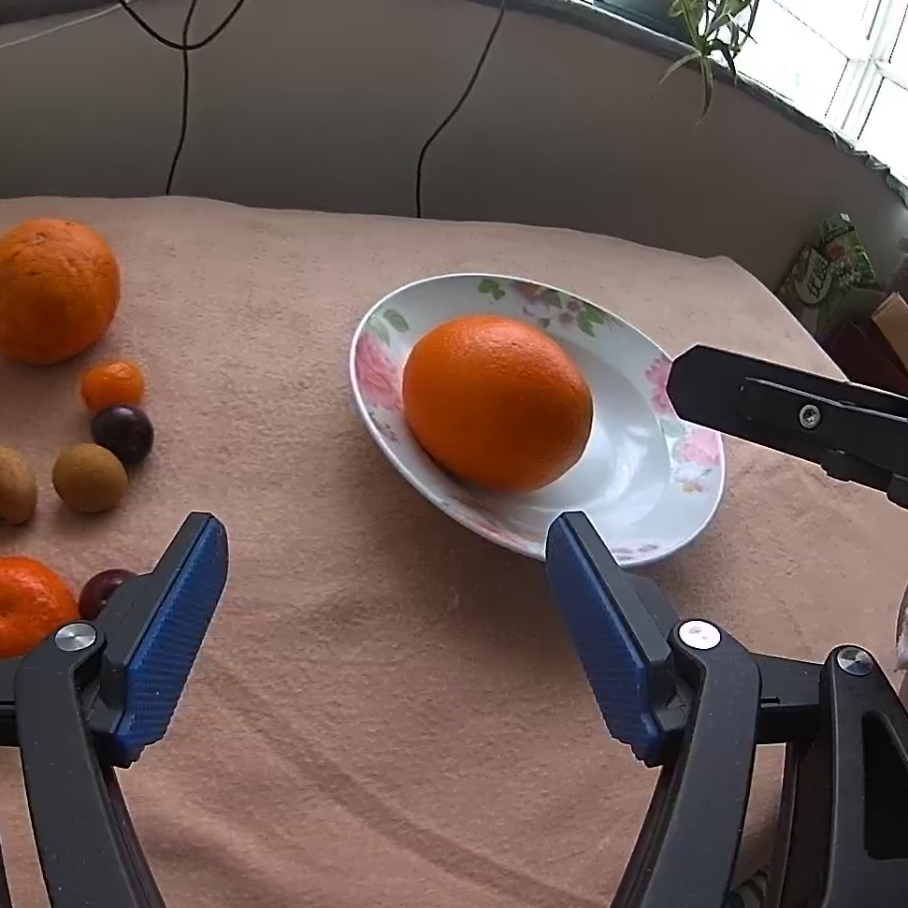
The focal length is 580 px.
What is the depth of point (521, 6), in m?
0.445
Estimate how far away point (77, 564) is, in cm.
16.8
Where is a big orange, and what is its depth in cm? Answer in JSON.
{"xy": [494, 396], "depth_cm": 19.5}
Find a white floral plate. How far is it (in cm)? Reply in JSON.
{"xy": [650, 473], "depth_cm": 24.4}
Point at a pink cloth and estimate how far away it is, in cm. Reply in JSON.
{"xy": [385, 769], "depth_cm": 14.1}
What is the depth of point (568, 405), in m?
0.196
